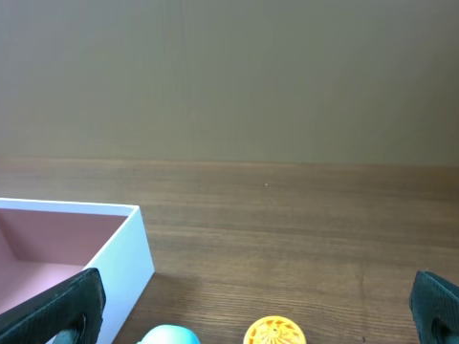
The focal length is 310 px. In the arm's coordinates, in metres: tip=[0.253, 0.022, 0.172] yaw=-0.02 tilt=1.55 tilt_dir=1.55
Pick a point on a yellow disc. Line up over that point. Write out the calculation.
Yellow disc: at (274, 330)
Where the gripper would land: below the image
Error right in the image ≈ 0.009 m
Error up in the image ≈ 0.109 m
Image right, in the arm's axes = (cos(yaw), sin(yaw)) = (cos(-0.02), sin(-0.02)) = (1.000, -0.020)
Image up, in the arm's axes = (-sin(yaw), cos(yaw)) = (0.020, 1.000)
Move = error right × image right + error up × image up = 0.009 × (1.000, -0.020) + 0.109 × (0.020, 1.000) = (0.011, 0.109) m
Target = tip + move = (0.253, 0.022) + (0.011, 0.109) = (0.264, 0.131) m
Distance to move = √(0.011² + 0.109²) = 0.110 m
Lined up before moving (within 0.02 m)? 0.110 ≥ 0.02, so no
